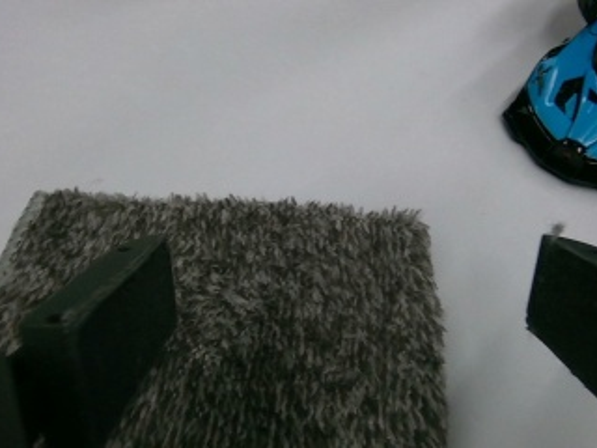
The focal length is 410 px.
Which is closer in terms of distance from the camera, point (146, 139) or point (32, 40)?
point (146, 139)

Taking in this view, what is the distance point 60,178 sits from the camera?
18.3cm

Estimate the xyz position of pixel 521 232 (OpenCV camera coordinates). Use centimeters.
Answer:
(8.4, 0.3, 14.8)

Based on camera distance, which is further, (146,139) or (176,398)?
(146,139)

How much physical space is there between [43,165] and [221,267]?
0.115 meters

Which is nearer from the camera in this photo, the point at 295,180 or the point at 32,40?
the point at 295,180

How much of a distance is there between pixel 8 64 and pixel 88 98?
2.58 inches

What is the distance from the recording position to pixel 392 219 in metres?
0.134

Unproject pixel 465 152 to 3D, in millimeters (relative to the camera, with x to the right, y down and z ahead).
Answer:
(72, -31, 171)

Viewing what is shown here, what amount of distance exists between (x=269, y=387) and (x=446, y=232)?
8.6 centimetres

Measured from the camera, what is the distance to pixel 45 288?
0.125 meters

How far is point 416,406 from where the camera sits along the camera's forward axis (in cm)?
10.3

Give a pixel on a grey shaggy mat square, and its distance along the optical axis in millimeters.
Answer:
[275,316], 119 millimeters

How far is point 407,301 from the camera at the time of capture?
0.120 m

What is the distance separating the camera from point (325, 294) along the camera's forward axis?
0.123 metres

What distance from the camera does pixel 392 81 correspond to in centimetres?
20.0

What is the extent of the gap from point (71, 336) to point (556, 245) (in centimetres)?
9.3

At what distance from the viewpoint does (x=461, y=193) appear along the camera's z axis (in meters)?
0.159
